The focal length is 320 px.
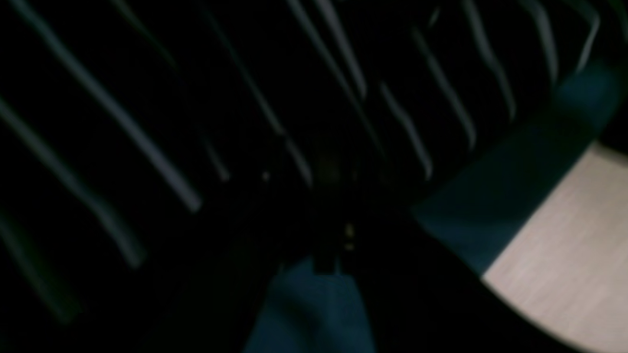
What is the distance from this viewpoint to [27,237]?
0.432ft

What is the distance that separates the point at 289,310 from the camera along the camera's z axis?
145mm

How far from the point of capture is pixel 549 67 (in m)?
0.163

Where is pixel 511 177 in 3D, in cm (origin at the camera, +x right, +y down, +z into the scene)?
(9.8, 0.1, 16.0)

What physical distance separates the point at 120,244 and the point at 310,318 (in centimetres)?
9.0

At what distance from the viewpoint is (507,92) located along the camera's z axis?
0.160m

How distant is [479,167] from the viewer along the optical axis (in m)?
0.159

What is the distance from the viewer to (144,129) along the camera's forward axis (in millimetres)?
135

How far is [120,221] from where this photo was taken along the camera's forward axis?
13.4cm

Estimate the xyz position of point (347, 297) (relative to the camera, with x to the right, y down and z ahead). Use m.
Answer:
(0.016, 0.056, 0.147)

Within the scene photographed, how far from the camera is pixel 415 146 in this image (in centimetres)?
15.3

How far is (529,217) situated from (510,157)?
3.2 cm

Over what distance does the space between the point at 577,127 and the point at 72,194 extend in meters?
0.240

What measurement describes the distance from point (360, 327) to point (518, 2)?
176 mm

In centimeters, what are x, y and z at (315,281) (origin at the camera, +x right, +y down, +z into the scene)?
(0.1, 4.8, 14.6)

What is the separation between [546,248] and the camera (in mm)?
179

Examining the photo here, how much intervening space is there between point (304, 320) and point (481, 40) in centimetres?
15.9
